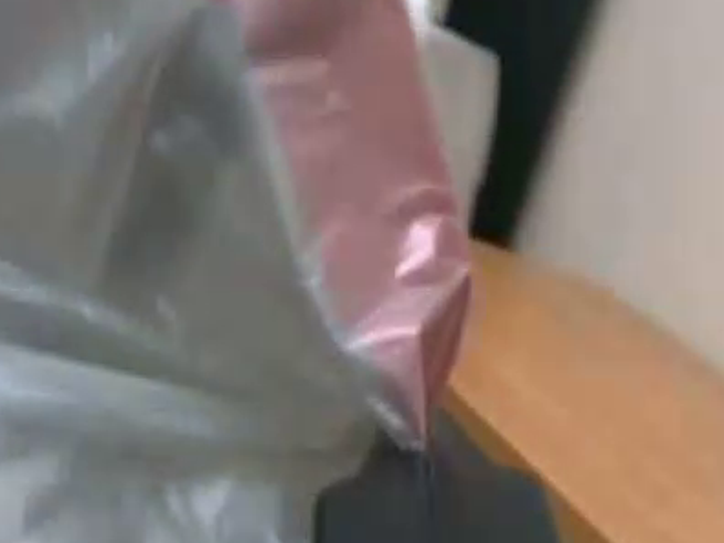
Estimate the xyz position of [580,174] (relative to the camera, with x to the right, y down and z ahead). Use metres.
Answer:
(0.170, -0.056, 0.708)

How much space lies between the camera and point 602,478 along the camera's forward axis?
29.9cm

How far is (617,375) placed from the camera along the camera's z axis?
1.465ft

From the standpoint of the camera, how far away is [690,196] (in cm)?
63.4

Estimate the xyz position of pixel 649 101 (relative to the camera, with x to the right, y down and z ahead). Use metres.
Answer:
(0.211, -0.093, 0.669)

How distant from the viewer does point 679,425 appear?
41.5 centimetres

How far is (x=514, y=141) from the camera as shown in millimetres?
726

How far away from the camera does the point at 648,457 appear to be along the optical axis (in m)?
0.344

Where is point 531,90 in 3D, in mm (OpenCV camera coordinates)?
(132, -106, 718)

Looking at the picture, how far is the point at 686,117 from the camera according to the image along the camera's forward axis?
0.643m

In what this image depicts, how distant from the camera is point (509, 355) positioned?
1.238ft

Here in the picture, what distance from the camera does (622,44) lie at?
69.4 cm
